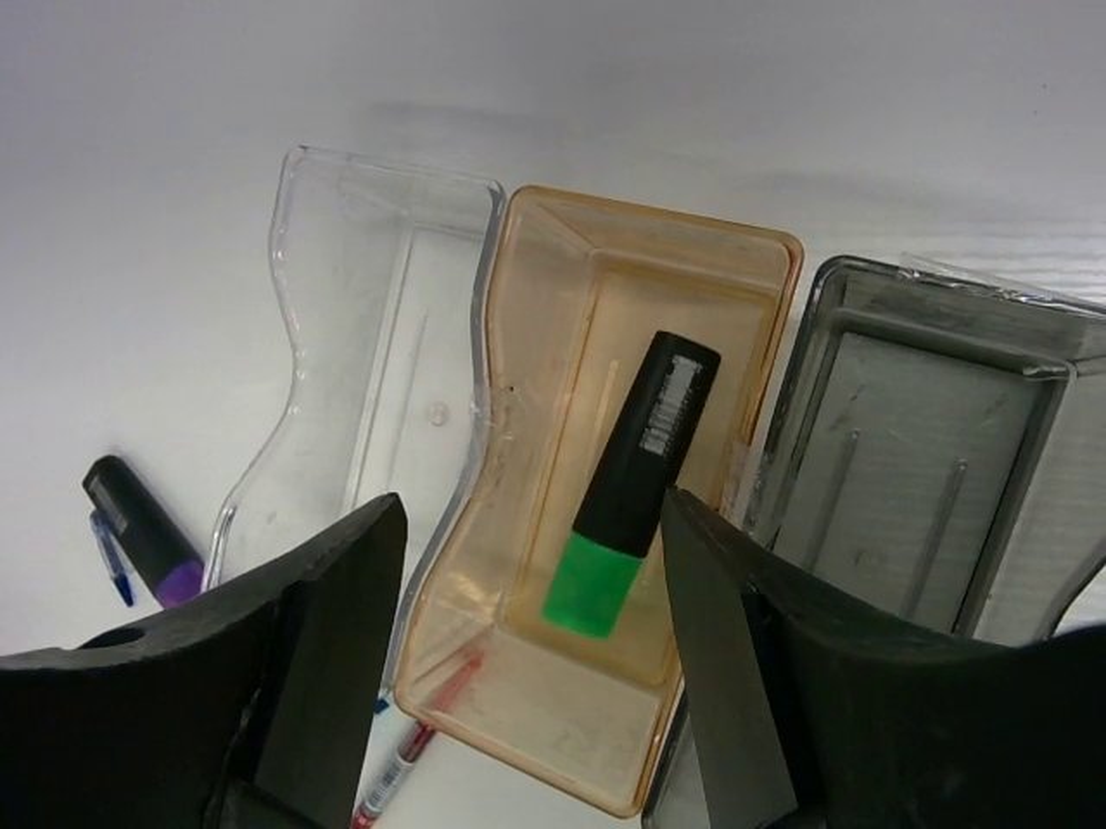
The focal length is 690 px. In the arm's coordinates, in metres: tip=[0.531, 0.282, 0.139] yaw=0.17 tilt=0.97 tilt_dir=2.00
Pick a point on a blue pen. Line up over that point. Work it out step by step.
Blue pen: pixel (101, 531)
Where the gripper would land: (622, 490)
Error right in the picture ≈ -0.273 m
Error up in the picture ≈ -0.025 m
Picture right, in the arm's axes = (cos(yaw), sin(yaw)) = (cos(0.17), sin(0.17)) = (0.986, 0.169)
Picture up, in the arm's axes = (-sin(yaw), cos(yaw)) = (-0.169, 0.986)
Move = error right × picture right + error up × picture up = -0.273 × (0.986, 0.169) + (-0.025) × (-0.169, 0.986) = (-0.265, -0.071) m
Goal = tip + move = (0.531, 0.282) + (-0.265, -0.071) = (0.266, 0.211) m
Distance to move = √((-0.265)² + (-0.071)²) = 0.274 m
Lined up to begin with (within 0.02 m)? 0.274 ≥ 0.02, so no
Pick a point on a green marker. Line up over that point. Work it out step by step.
Green marker: pixel (616, 522)
Where the gripper would land: (622, 490)
Error right in the picture ≈ -0.002 m
Error up in the picture ≈ -0.011 m
Picture right, in the arm's axes = (cos(yaw), sin(yaw)) = (cos(0.17), sin(0.17)) = (0.986, 0.169)
Picture up, in the arm's axes = (-sin(yaw), cos(yaw)) = (-0.169, 0.986)
Move = error right × picture right + error up × picture up = -0.002 × (0.986, 0.169) + (-0.011) × (-0.169, 0.986) = (0.000, -0.011) m
Goal = tip + move = (0.531, 0.282) + (0.000, -0.011) = (0.531, 0.271) m
Distance to move = √(0.000² + (-0.011)²) = 0.011 m
Lined up to begin with (within 0.02 m)? 0.011 < 0.02, so yes
